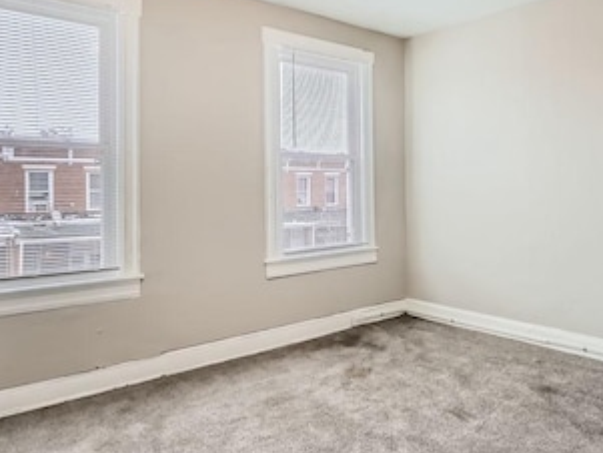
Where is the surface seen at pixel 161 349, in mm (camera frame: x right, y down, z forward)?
(-821, 744, 3654)

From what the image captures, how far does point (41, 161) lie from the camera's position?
3.23m

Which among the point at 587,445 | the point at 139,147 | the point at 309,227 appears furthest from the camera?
the point at 309,227

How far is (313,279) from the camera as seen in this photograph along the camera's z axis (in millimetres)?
4304

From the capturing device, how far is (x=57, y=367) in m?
3.33

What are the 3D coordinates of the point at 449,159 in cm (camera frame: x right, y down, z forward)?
(128, -58, 440)

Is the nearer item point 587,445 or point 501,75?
point 587,445

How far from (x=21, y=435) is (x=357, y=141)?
294 centimetres

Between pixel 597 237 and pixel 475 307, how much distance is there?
122cm

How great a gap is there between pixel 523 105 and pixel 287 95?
5.90 ft

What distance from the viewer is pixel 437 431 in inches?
102

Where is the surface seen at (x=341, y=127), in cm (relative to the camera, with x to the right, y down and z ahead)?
(36, -84, 446)

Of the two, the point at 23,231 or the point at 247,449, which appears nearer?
the point at 247,449

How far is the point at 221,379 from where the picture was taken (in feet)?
11.6

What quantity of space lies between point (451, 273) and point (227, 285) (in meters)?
1.85

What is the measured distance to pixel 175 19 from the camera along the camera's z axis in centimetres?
357

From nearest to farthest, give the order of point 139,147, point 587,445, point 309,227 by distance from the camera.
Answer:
point 587,445 → point 139,147 → point 309,227

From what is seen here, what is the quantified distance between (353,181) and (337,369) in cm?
166

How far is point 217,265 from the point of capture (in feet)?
12.6

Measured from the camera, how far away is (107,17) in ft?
11.0

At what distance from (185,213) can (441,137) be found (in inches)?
86.1

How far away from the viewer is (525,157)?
12.4ft

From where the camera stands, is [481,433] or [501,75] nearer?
[481,433]
